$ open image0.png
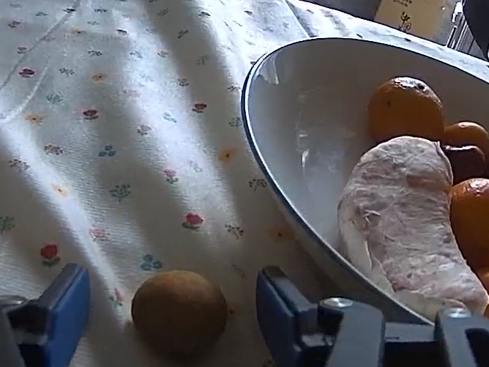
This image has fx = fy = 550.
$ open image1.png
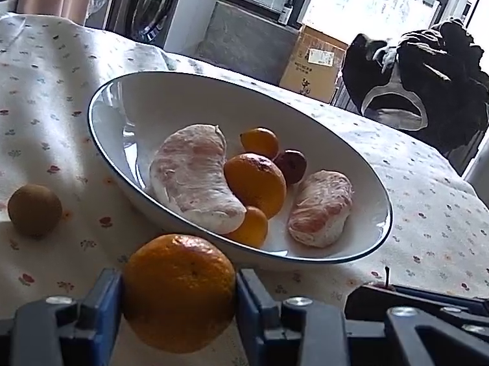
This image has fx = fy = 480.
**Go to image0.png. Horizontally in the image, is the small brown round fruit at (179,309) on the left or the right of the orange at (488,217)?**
left

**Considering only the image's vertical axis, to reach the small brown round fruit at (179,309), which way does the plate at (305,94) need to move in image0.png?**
down

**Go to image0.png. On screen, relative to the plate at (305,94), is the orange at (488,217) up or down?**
down

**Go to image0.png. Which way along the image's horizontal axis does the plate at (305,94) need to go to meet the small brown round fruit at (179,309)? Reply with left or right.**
left

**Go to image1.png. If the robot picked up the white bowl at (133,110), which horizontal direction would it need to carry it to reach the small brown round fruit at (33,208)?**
left

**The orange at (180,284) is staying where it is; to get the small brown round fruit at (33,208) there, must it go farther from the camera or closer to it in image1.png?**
closer

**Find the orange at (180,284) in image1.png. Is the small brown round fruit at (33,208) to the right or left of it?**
left

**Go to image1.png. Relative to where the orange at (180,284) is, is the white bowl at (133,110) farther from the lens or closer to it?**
farther

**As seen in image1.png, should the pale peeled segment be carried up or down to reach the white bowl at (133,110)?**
up

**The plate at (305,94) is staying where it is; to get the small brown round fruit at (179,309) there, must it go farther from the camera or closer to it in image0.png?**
farther

